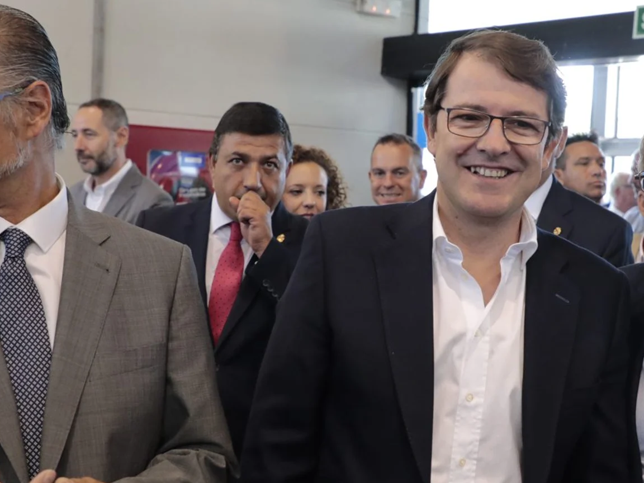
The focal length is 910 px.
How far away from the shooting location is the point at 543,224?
3399 millimetres

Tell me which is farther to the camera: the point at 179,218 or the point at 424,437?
the point at 179,218

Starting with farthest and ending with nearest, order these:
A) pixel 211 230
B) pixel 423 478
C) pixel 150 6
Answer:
1. pixel 150 6
2. pixel 211 230
3. pixel 423 478

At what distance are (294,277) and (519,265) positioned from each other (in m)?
0.47

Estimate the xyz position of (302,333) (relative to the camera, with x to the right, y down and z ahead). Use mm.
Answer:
(-38, 180, 1788)

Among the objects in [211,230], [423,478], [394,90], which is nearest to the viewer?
[423,478]

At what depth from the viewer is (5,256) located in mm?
1740

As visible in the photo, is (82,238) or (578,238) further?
(578,238)

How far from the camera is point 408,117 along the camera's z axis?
924cm

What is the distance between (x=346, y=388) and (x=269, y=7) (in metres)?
6.86

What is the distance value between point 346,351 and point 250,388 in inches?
34.6

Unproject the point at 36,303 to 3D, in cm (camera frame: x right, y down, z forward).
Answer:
(-54, 12, 173)

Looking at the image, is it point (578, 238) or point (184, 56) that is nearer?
point (578, 238)

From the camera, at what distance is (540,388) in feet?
5.73

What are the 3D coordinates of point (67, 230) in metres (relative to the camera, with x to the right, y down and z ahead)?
(-0.51, -0.02, 1.83)

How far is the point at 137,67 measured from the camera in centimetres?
746

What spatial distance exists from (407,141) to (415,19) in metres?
4.45

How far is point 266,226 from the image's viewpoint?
2.78m

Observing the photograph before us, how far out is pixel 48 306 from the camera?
1754mm

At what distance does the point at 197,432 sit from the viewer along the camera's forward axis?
5.90ft

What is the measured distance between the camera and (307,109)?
8.55 meters

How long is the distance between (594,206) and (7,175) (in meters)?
2.34

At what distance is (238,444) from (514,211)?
1.19 meters
